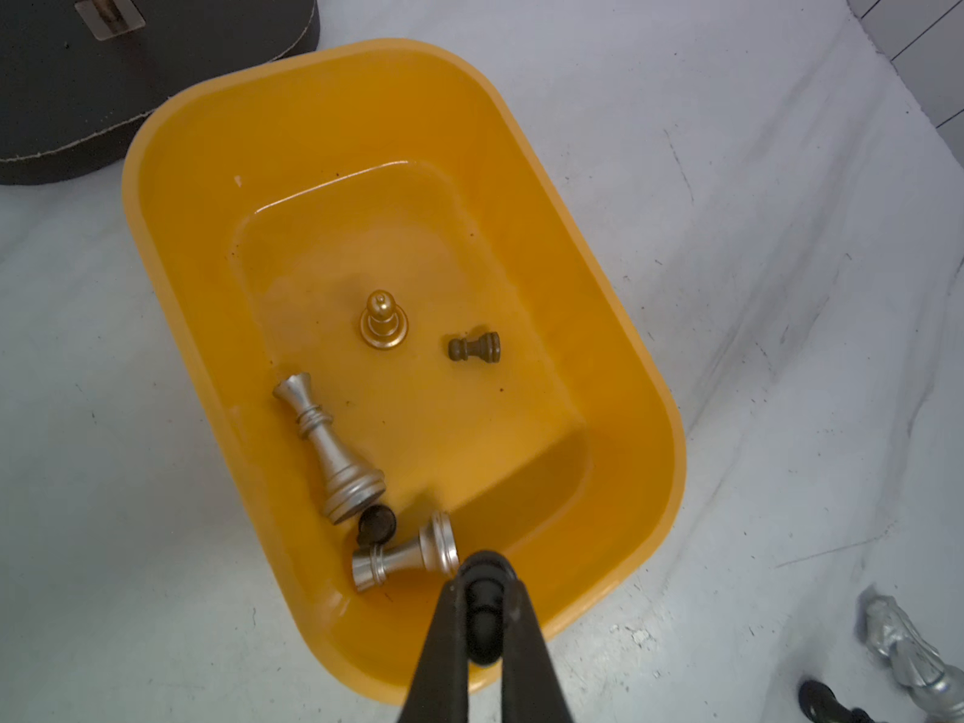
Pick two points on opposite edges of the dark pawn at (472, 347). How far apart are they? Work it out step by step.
Real size ≈ 2.8 cm
Edges: (448, 347), (501, 347)
Size in pixels = 501 − 448 = 53 px
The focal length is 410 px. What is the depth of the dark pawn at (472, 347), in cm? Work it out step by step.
Depth = focal length × real size / size in pixels = 410 × 2.8 / 53 = 21.7 cm
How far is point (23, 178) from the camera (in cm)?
19.7
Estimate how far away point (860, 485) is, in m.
0.260
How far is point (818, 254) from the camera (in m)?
0.297
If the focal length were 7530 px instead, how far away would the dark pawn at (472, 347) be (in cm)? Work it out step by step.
Depth = focal length × real size / size in pixels = 7530 × 2.8 / 53 = 397.8 cm
